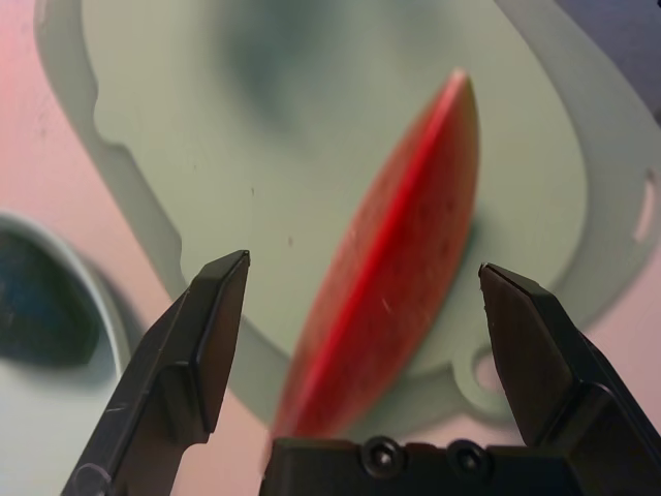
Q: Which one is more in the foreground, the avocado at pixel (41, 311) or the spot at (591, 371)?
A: spot at (591, 371)
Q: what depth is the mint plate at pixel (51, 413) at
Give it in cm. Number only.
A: 21.9
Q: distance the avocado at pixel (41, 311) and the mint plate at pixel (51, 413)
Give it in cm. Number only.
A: 6.7
